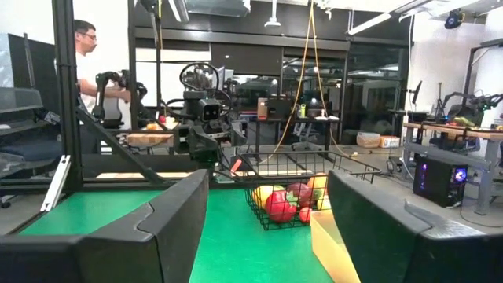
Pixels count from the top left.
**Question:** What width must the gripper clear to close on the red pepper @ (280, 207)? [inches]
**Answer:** 2.6

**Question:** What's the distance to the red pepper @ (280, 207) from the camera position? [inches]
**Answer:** 21.1

